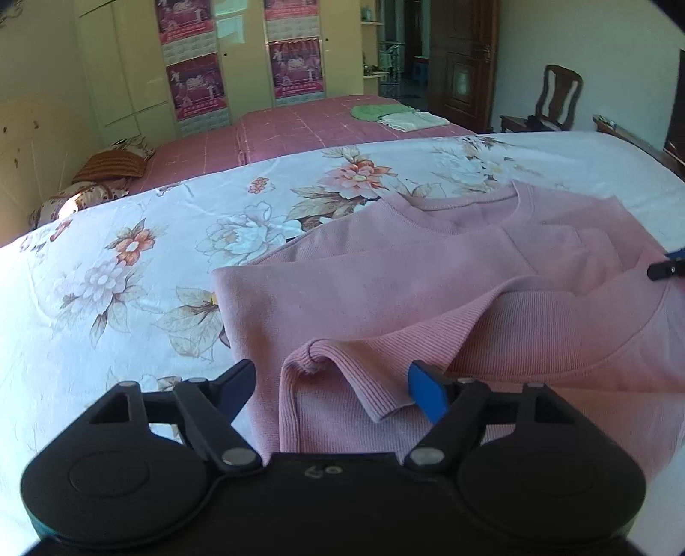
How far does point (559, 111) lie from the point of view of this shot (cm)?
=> 178
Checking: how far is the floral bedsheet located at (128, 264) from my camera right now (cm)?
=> 29
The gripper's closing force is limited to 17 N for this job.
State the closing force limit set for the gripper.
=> The gripper's closing force limit is 17 N.
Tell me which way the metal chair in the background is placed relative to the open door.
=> The chair is wooden rather than metal, and it is to the right of the open door.
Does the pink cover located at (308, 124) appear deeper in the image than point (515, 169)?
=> yes
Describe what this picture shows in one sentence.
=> A black gripper is in front of a partly folded pink sweater on a white floral sheet, with a pink-covered surface, pale cabinets with posters and a wooden chair in the background.
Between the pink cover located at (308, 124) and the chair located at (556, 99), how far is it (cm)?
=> 209
